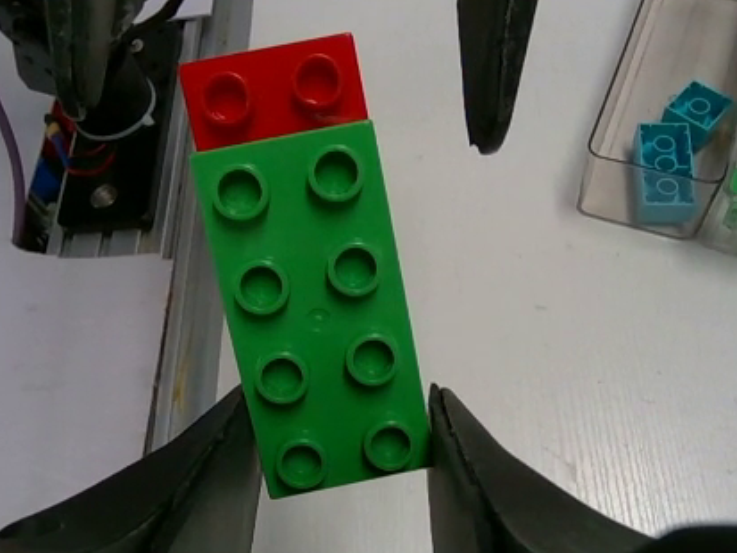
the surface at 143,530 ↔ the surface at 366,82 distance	0.505 metres
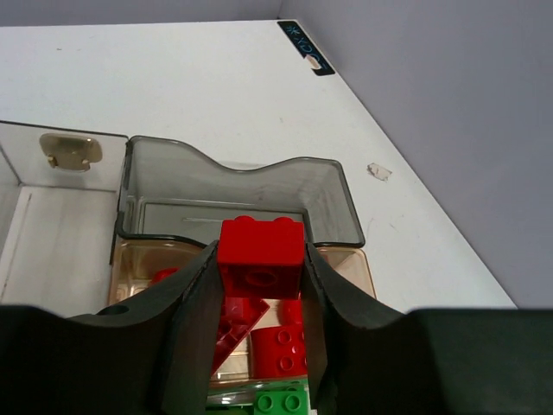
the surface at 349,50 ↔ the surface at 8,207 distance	0.400 metres
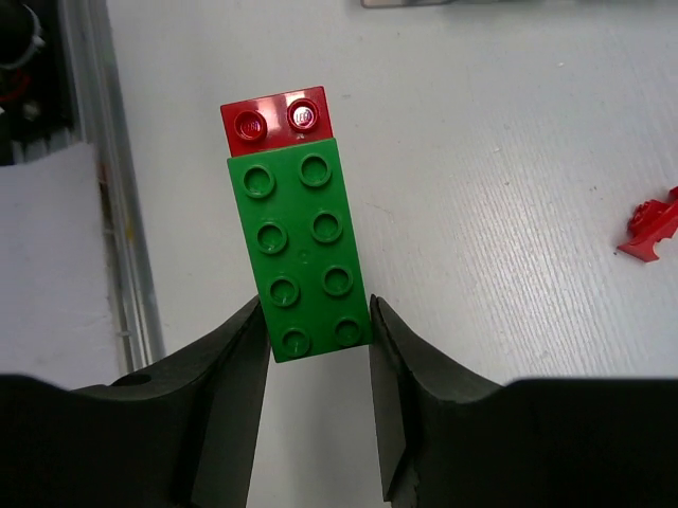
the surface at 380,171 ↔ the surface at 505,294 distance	0.125 metres
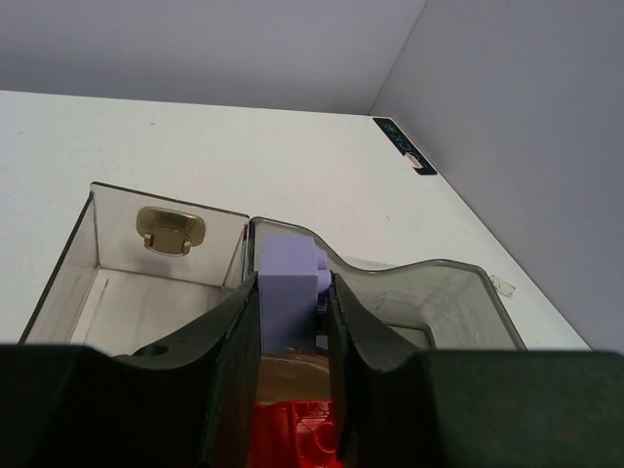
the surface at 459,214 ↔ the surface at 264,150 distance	0.221 metres
